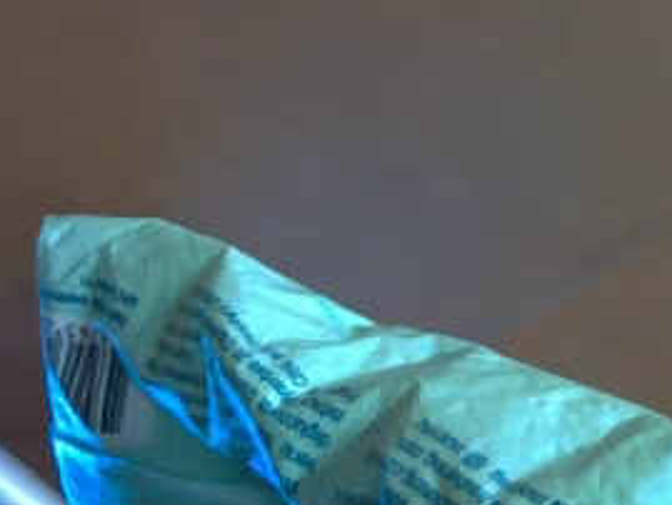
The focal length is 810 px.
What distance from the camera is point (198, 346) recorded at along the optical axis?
0.10m

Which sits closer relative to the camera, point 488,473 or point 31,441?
point 488,473

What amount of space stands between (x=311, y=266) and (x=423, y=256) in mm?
31

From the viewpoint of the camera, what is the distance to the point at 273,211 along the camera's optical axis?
219 millimetres

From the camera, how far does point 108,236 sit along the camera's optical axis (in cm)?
12.2

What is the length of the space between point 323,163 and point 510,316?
6.1 centimetres

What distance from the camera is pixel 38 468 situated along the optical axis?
27.5cm

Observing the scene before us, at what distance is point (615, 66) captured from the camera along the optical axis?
17.6 cm

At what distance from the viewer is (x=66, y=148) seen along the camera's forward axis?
23.3 cm

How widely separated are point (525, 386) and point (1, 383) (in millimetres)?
216

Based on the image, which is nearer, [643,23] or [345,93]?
[643,23]

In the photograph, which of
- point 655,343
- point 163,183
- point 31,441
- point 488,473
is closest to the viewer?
point 488,473

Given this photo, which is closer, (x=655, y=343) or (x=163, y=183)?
(x=655, y=343)

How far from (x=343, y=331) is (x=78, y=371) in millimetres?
41

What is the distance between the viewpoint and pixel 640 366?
0.654ft

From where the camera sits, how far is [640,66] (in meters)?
0.17

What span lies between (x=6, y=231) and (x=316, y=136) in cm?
9.5

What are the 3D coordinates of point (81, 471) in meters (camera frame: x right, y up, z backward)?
(-0.035, -0.031, -0.121)

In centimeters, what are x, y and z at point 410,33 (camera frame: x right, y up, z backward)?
(1.8, 5.0, -19.0)

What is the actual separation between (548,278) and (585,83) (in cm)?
4.9

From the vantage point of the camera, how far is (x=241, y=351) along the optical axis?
98 millimetres

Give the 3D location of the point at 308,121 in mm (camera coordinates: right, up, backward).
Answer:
(-5, 32, -207)

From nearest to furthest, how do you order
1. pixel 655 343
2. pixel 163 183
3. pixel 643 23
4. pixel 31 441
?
pixel 643 23 < pixel 655 343 < pixel 163 183 < pixel 31 441
